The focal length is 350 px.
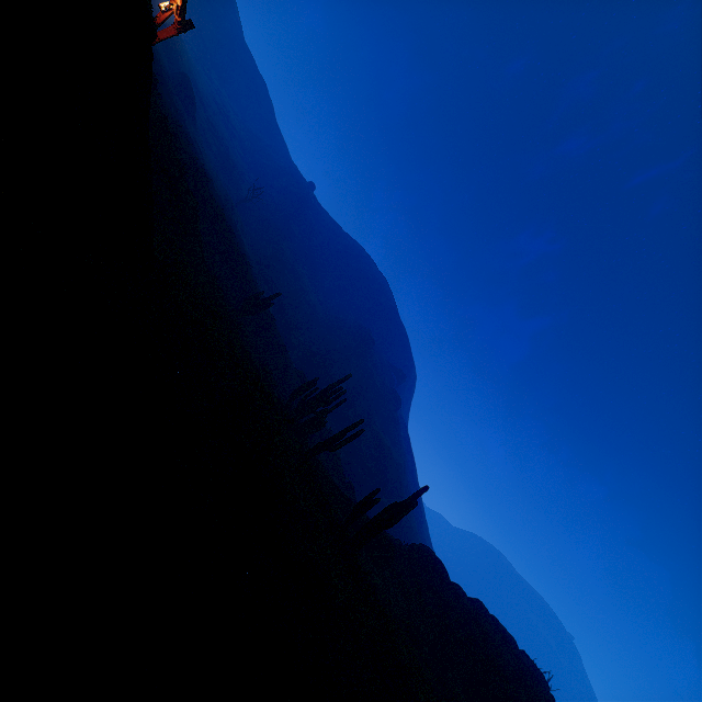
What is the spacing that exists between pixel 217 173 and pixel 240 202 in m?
6.39

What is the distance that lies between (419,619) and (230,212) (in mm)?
55298

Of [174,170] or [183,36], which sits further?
[183,36]

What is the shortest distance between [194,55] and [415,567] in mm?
105267

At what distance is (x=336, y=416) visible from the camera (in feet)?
183

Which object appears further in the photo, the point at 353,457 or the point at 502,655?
the point at 353,457

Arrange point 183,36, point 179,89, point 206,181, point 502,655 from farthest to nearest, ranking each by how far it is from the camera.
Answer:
point 183,36 > point 179,89 > point 206,181 > point 502,655

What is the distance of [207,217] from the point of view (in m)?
29.5

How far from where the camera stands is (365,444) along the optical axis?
183 ft

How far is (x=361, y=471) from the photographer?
2036 inches

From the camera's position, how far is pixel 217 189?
4884 cm

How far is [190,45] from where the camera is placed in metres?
77.8

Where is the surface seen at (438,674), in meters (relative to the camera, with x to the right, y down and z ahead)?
(3.93, 14.57, 15.84)

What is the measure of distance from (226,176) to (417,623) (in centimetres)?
7392

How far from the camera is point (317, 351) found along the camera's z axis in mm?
61531

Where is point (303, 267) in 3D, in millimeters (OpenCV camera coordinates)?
(-10493, -18453, 77188)

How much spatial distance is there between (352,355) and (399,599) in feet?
165

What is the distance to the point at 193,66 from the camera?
69812 mm

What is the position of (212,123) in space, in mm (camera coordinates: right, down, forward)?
(-26807, -43972, 67812)

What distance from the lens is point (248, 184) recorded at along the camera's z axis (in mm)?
76250

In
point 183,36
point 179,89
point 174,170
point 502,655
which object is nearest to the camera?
point 174,170

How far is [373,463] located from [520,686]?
36298 mm
